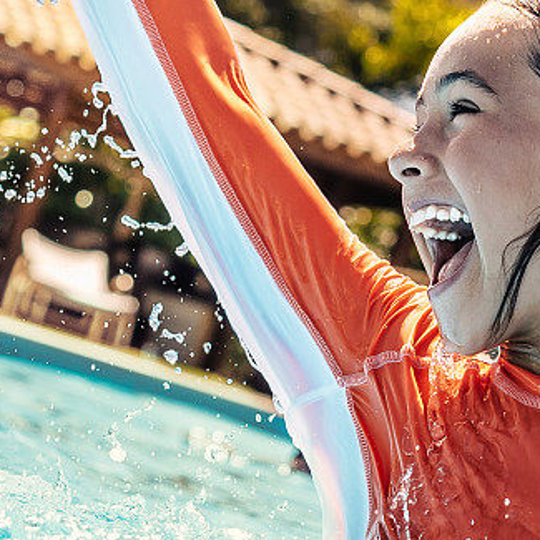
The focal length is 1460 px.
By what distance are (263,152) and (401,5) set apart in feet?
65.2

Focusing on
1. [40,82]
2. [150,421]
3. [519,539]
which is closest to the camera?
[519,539]

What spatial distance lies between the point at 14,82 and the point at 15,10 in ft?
15.1

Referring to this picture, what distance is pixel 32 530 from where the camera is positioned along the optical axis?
2286mm

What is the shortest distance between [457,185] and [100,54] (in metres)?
0.65

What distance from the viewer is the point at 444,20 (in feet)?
68.8

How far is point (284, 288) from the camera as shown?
2247mm

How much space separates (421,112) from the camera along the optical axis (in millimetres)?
2128

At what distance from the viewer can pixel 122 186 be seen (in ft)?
52.1

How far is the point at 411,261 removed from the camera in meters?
14.0

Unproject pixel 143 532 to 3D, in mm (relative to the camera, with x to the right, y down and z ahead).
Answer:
(-218, 451, 2539)

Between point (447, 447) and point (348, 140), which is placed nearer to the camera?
point (447, 447)

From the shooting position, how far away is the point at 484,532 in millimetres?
1980

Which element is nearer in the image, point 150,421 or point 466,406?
point 466,406

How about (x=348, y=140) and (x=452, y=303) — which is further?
(x=348, y=140)

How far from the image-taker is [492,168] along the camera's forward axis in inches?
78.3

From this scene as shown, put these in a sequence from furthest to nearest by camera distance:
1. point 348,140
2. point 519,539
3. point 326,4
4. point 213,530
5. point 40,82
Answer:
point 326,4, point 40,82, point 348,140, point 213,530, point 519,539

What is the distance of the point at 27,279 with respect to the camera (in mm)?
11681

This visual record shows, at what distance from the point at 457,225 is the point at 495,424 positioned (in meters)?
0.29

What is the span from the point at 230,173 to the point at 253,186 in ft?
0.14

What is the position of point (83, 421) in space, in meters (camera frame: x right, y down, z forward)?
(-0.74, 0.60, 5.82)

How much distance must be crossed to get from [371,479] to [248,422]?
5906 mm

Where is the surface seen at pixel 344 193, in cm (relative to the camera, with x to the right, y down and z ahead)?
(71, -73, 1384)
